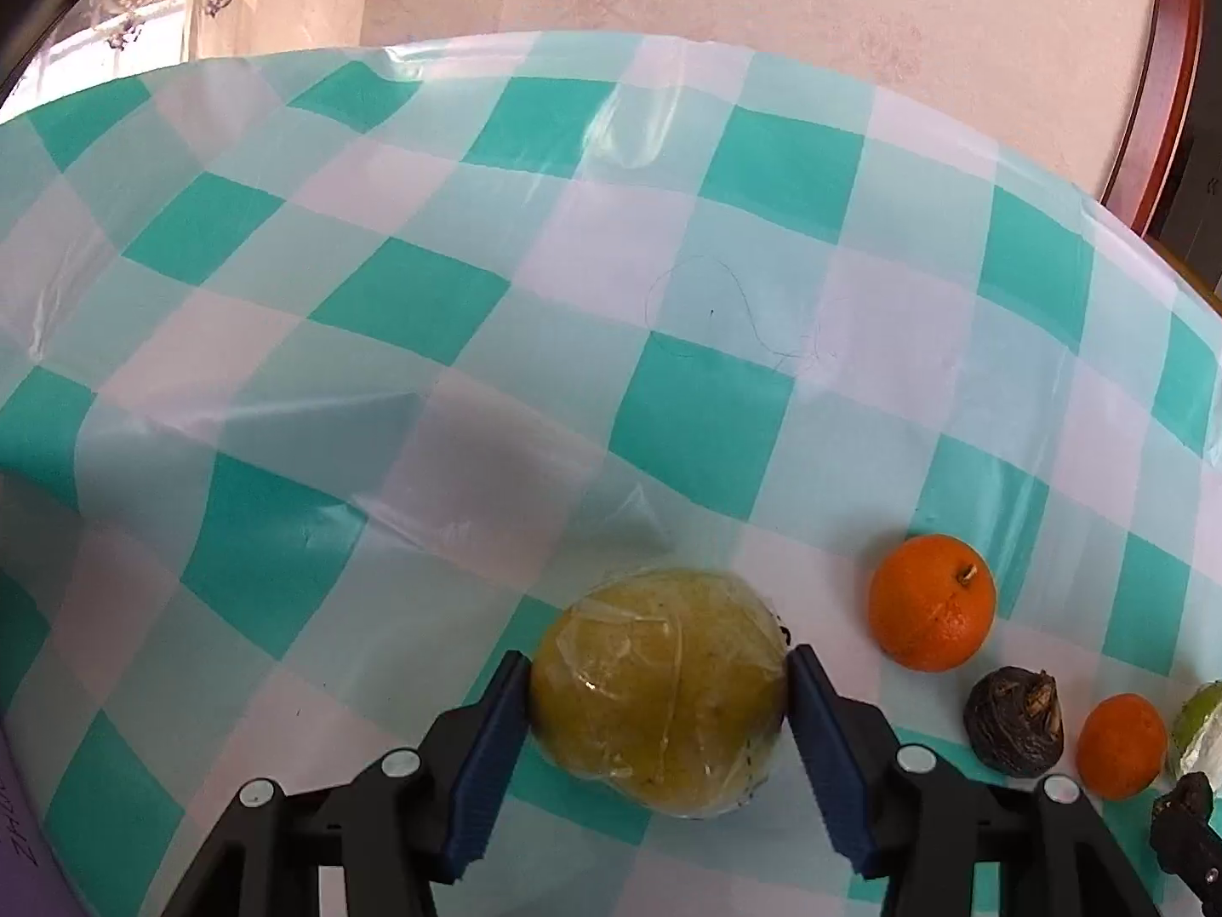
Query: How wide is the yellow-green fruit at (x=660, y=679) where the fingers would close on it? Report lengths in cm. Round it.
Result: About 5 centimetres.
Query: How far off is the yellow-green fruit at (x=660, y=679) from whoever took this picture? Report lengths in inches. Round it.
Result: About 4 inches.
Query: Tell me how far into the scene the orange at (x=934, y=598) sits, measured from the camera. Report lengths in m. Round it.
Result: About 0.14 metres.
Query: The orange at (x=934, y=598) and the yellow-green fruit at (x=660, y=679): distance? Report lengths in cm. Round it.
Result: About 9 centimetres.
